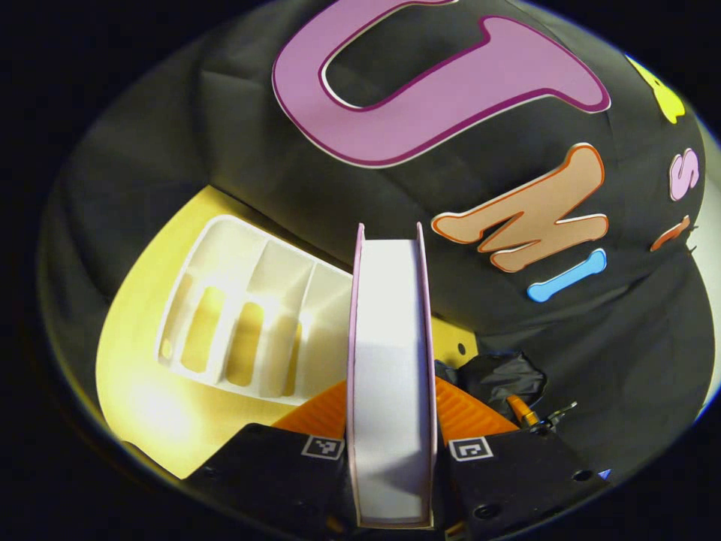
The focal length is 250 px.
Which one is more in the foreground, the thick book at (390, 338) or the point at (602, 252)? The thick book at (390, 338) is in front.
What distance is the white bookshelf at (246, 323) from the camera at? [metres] I'd say 0.41 metres.
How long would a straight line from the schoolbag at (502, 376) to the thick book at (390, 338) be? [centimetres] Looks like 58 centimetres.
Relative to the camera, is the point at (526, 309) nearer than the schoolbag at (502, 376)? No
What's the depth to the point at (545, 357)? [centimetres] Looks like 84 centimetres.
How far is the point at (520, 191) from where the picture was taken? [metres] Looks like 0.28 metres.
